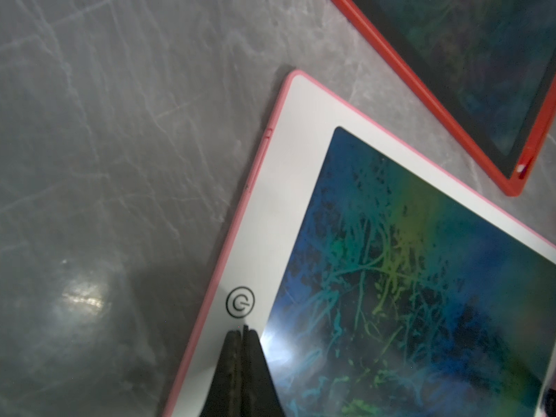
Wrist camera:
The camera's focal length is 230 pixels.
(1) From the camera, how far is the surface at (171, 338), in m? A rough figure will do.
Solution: 0.09 meters.
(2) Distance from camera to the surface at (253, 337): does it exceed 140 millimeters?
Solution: No.
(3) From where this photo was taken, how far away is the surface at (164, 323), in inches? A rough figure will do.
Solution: 3 inches.
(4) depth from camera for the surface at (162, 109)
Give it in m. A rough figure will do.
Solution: 0.08 meters.
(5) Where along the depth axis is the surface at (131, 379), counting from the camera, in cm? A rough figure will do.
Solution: 8 centimeters.
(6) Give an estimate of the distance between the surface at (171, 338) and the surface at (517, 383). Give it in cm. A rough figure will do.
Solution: 23 centimeters.
